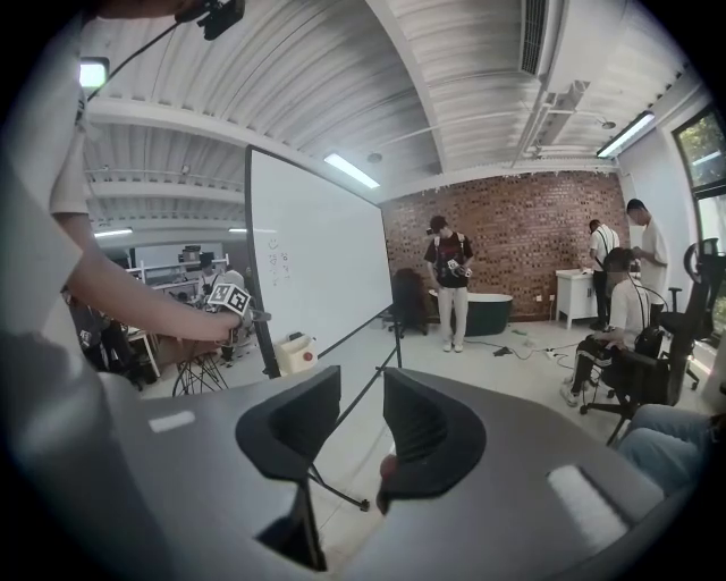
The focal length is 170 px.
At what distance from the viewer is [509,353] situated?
1.538 metres

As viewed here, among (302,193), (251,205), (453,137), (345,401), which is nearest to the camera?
(251,205)

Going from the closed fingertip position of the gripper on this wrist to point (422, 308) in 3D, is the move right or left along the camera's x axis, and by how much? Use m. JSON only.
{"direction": "right", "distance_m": 0.940}

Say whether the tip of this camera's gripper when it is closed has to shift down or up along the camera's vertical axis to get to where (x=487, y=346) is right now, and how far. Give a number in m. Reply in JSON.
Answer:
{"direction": "down", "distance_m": 0.672}

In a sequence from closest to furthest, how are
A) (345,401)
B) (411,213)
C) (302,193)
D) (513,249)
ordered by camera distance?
1. (302,193)
2. (345,401)
3. (513,249)
4. (411,213)

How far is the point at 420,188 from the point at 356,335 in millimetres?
2737

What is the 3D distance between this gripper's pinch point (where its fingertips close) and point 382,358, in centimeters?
212.7

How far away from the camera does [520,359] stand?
138.6 cm

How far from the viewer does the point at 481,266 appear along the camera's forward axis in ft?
7.888

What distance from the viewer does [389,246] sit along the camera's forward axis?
122.63 inches

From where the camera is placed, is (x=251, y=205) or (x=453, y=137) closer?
(x=251, y=205)

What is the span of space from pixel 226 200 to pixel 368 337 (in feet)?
10.580

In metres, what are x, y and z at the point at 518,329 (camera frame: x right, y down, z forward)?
(2.206, 0.599, 1.963)

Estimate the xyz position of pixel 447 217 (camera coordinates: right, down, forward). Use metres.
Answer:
(1.336, -1.142, 2.535)

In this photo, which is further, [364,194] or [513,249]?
[364,194]

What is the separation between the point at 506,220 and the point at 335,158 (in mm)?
2524

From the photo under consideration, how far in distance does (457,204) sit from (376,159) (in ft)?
4.952

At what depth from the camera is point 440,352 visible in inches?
76.43

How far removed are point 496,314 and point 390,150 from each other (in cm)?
269.0

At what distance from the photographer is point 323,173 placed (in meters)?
2.195

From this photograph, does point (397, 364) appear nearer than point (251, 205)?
No

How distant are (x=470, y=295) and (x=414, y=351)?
1277 mm

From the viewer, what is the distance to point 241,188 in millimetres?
2278

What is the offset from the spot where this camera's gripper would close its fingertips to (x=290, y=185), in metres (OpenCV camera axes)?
(-0.272, -0.439, 0.463)

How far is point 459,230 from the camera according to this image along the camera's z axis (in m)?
2.478

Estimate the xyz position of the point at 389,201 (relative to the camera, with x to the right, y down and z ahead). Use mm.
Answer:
(453, -1582, 2958)

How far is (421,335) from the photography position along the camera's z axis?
251.6 centimetres
